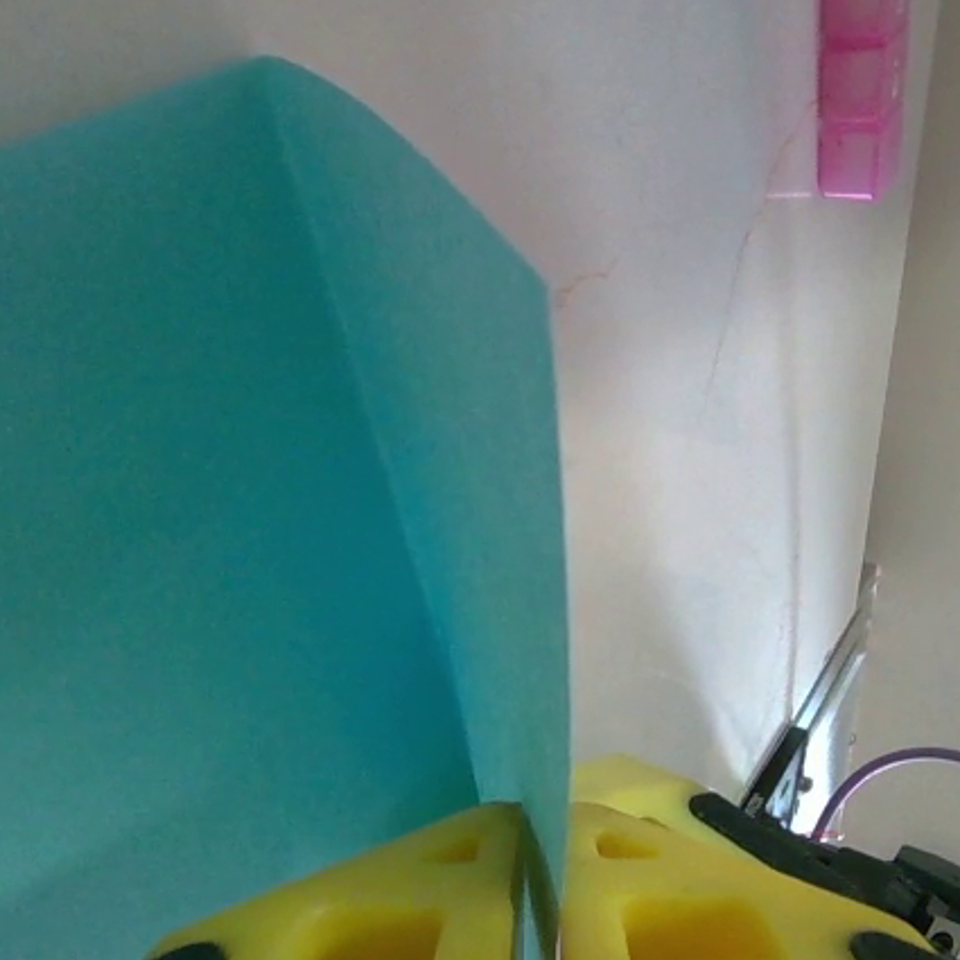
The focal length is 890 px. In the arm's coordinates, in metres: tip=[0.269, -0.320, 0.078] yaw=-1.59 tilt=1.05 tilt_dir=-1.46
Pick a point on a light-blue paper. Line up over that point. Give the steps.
Light-blue paper: pixel (138, 543)
Spot straight below the gripper: (158, 701)
Error right in the image ≈ 0.001 m
Error up in the image ≈ 0.024 m
Image right, in the arm's axes = (cos(yaw), sin(yaw)) = (cos(-1.59), sin(-1.59)) = (-0.019, -1.000)
Image up, in the arm's axes = (-sin(yaw), cos(yaw)) = (1.000, -0.019)
Move = error right × image right + error up × image up = 0.001 × (-0.019, -1.000) + 0.024 × (1.000, -0.019) = (0.024, -0.001) m
New position = tip + move = (0.269, -0.320) + (0.024, -0.001) = (0.293, -0.321) m
Distance to move = √(0.024² + (-0.001)²) = 0.024 m
Already lined up (within 0.02 m)? 0.024 ≥ 0.02, so no
